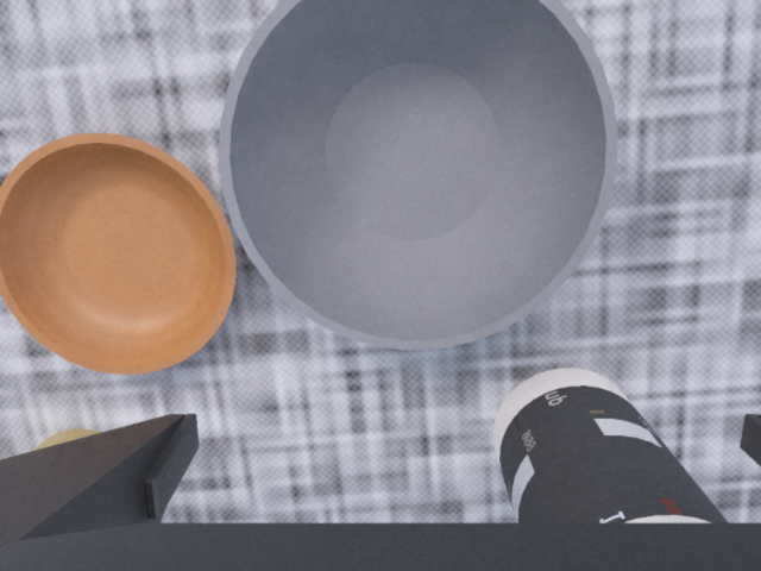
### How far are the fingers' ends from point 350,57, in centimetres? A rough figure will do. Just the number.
13

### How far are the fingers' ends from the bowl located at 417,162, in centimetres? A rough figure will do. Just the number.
12

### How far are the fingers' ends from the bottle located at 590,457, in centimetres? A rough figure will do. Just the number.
9

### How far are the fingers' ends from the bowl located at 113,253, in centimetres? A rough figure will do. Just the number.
16

